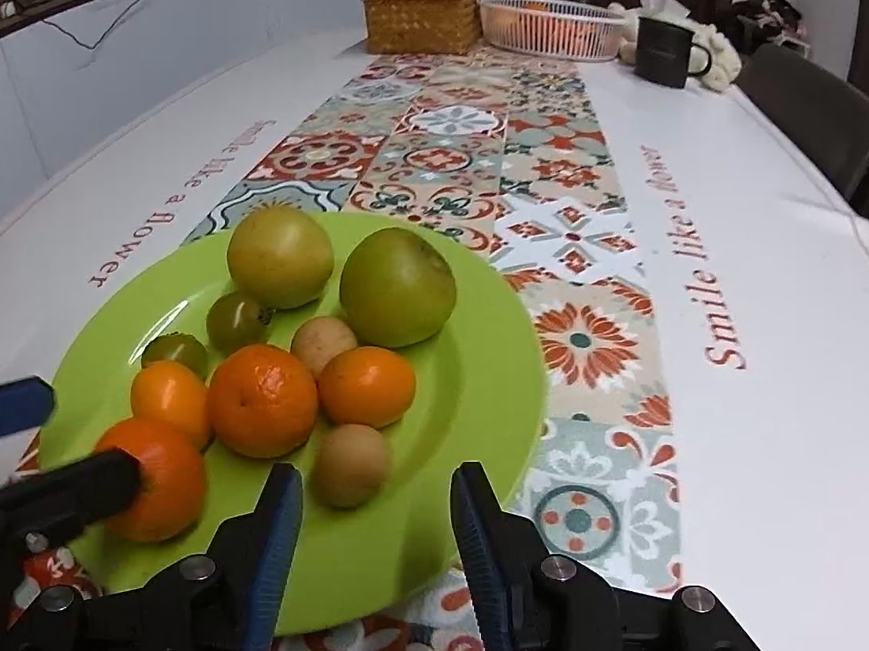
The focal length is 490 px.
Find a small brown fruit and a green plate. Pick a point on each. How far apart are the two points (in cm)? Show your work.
Small brown fruit: pixel (350, 463), depth ≈ 15.2 cm
Green plate: pixel (488, 371), depth ≈ 18.7 cm
Gap across the image ≈ 5.9 cm
Depth gap = 18.7 − 15.2 = 3.5 cm
Total distance = √(gap across the image² + depth gap²) = √(5.9² + 3.5²) = 6.9 cm
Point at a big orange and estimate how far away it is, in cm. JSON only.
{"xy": [157, 481], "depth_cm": 13.2}
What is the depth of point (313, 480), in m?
0.159
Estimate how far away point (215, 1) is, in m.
1.247
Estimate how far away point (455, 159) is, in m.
0.357
